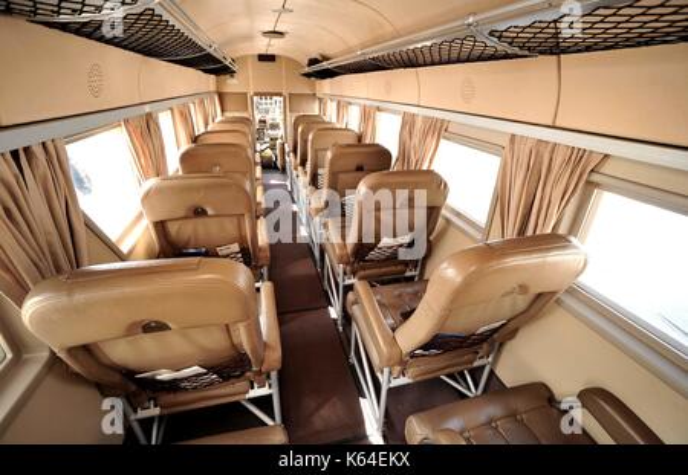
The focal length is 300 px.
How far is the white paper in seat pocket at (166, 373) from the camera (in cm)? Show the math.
Edges: (135, 377), (207, 369)
Physical span ≈ 32.0 cm
Apparent span = √((207 − 135)² + (377 − 369)²) = 72 px
Distance = focal length × physical span ÷ apparent span = 300 × 32.0 ÷ 72 = 133.3 cm
